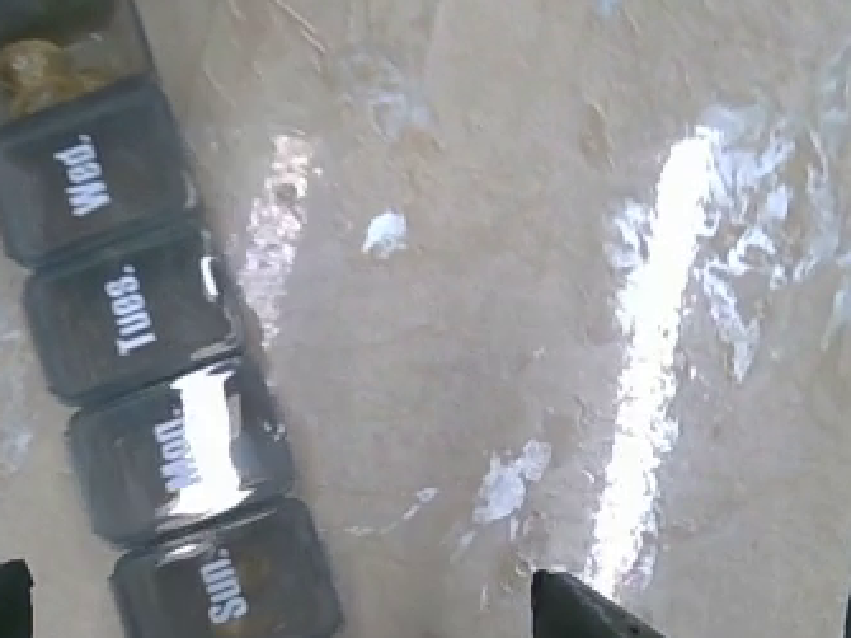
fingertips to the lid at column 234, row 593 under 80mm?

Yep.

